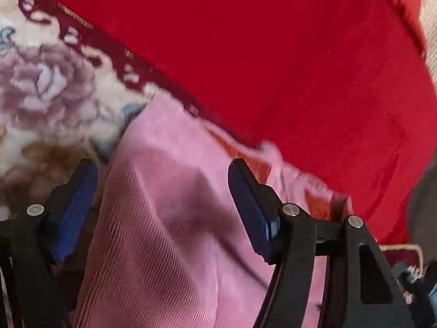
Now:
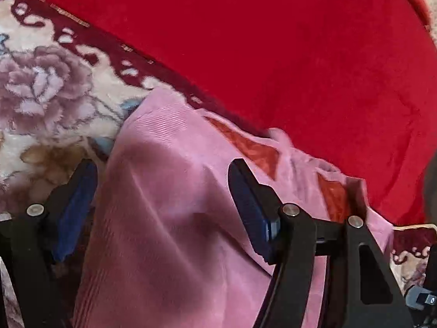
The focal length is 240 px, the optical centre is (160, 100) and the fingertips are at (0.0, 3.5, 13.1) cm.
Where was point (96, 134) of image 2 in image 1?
[98, 135]
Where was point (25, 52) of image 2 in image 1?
[31, 48]
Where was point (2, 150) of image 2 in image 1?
[4, 143]
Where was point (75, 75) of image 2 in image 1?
[79, 76]
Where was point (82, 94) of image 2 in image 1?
[85, 95]
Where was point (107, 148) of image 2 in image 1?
[108, 150]
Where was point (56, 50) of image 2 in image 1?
[61, 49]
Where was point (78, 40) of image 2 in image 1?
[82, 41]
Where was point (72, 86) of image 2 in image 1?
[75, 86]
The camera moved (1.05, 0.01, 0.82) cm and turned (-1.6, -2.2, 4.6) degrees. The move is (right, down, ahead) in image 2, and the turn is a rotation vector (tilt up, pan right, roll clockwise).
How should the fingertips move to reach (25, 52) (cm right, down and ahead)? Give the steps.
In image 1: (31, 48)
Lens distortion: too large to triangulate
Depth ~ 25.7 cm
Right of the camera ~ -16.6 cm
Down from the camera ~ -5.9 cm
From the fingertips = (right, down, depth) - fingertips = (-16.6, -5.9, 25.7) - (0.0, 3.5, 13.1) = (-16.6, -9.4, 12.6) cm
Between the fingers? no
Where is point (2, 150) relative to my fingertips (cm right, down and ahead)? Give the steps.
In image 1: (4, 143)
Lens distortion: too large to triangulate
Depth ~ 16.3 cm
Right of the camera ~ -13.0 cm
Down from the camera ~ 4.1 cm
From the fingertips = (right, down, depth) - fingertips = (-13.0, 4.1, 16.3) - (0.0, 3.5, 13.1) = (-13.0, 0.6, 3.2) cm
Between the fingers? no
